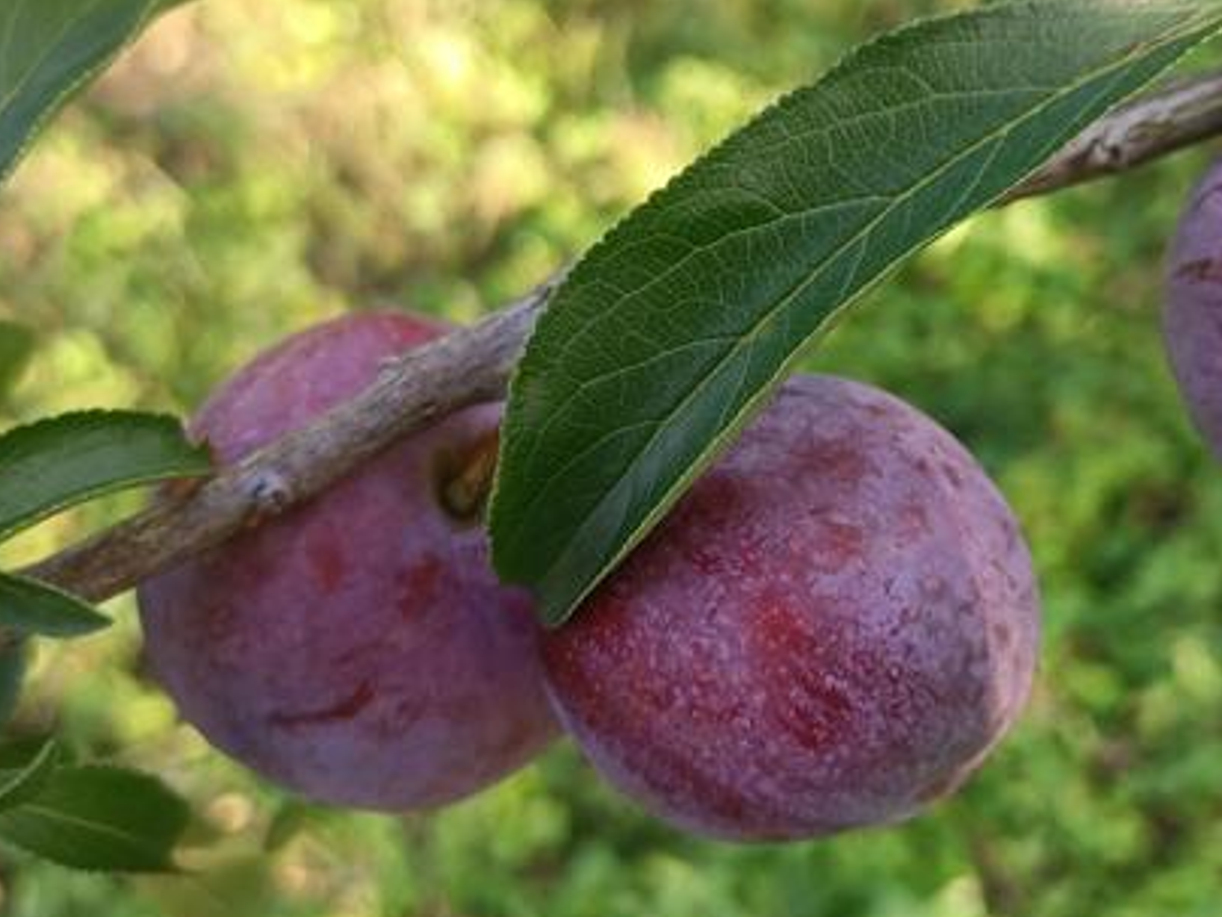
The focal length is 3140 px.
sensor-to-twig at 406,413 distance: 284 millimetres
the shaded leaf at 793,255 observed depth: 256 millimetres
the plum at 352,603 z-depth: 295 millimetres
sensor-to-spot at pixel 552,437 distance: 258 millimetres
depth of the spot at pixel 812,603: 276 millimetres
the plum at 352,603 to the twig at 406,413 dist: 22 millimetres
